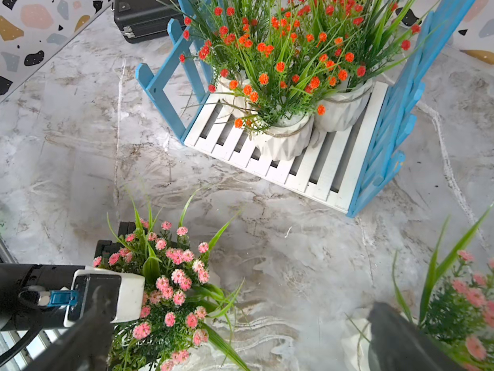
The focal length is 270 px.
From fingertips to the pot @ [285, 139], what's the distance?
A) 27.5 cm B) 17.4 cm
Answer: A)
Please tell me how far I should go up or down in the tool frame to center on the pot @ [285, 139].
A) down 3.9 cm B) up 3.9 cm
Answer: A)
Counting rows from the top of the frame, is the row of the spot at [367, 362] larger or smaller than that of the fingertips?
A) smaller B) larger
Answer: B)
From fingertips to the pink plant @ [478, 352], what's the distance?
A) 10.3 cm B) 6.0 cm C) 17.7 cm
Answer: C)
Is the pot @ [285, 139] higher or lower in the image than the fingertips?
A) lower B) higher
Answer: B)
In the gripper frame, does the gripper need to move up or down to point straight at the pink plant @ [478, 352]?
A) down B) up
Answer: A)
